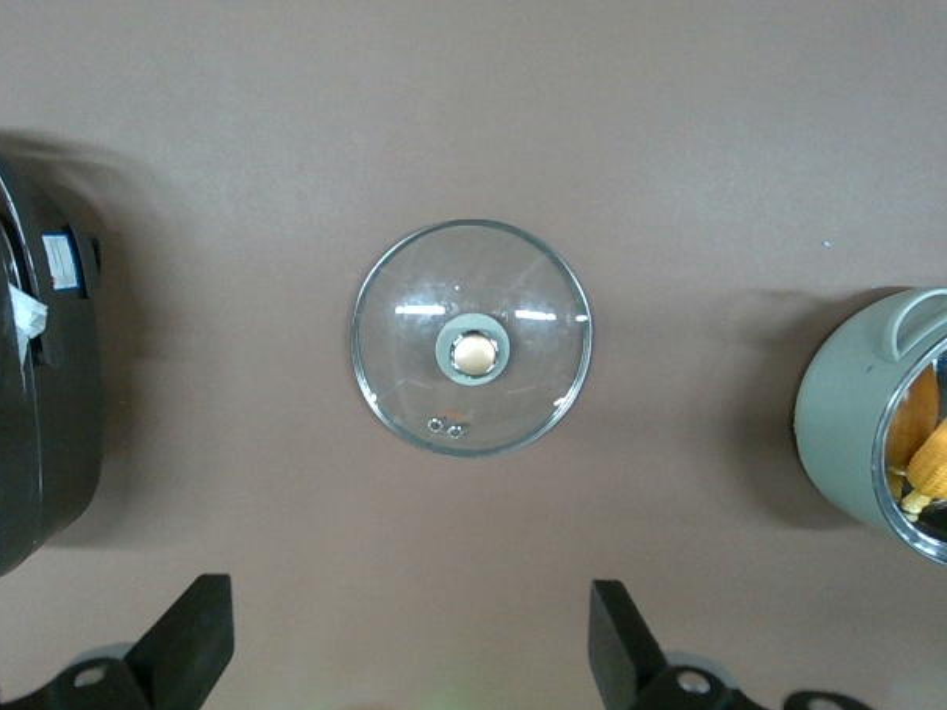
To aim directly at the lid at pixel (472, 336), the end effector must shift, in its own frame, up.
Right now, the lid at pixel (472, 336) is 411 mm from the gripper tips.
